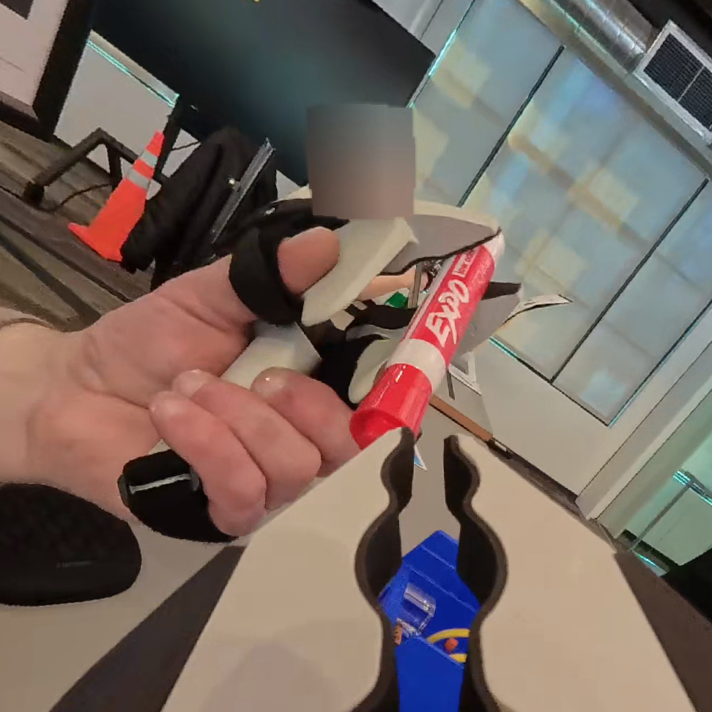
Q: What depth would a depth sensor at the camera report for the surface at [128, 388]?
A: 9.8in
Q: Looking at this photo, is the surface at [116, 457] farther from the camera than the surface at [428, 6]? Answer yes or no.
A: no
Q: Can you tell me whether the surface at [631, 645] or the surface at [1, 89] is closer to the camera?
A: the surface at [631, 645]
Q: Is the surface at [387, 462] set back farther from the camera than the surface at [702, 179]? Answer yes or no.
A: no
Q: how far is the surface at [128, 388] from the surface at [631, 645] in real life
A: 8.7in
